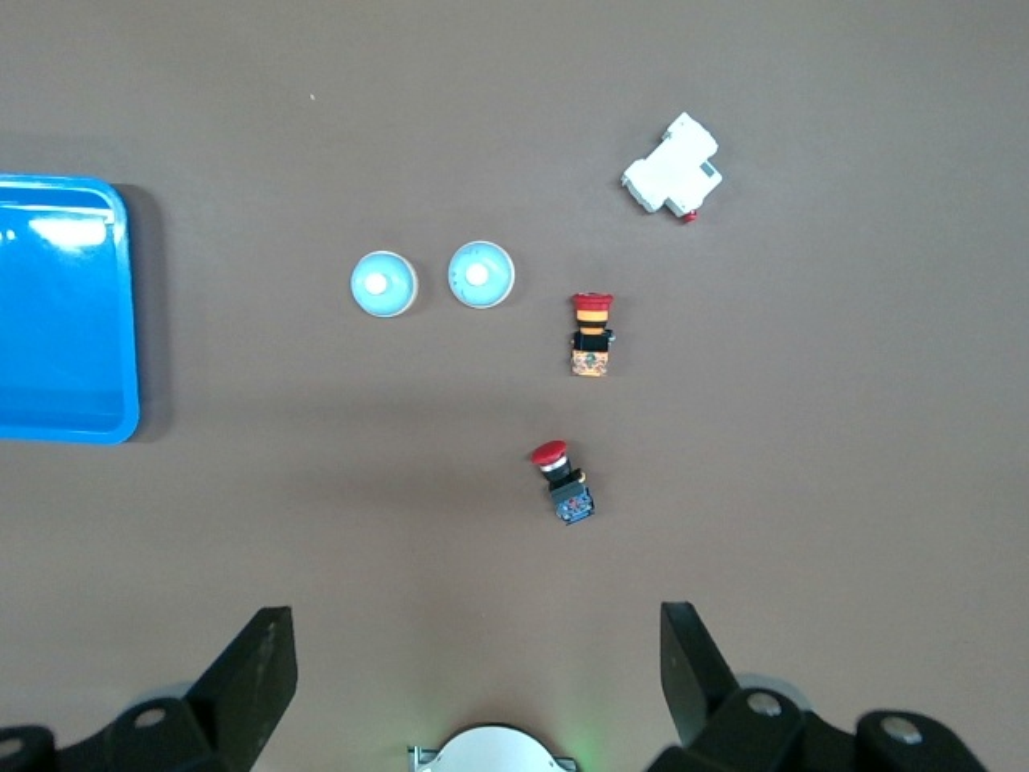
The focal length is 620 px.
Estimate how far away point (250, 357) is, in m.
0.64
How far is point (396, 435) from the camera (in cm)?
64.4
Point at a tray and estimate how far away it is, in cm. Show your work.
Position in the image: (69, 381)
Opposite edges: (69, 177), (69, 441)
Size in pixels = 441 − 177 = 264 px
Actual size ≈ 26.3 cm
Depth = focal length × actual size / size in pixels = 620 × 26.3 / 264 = 61.8 cm
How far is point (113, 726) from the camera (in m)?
0.10
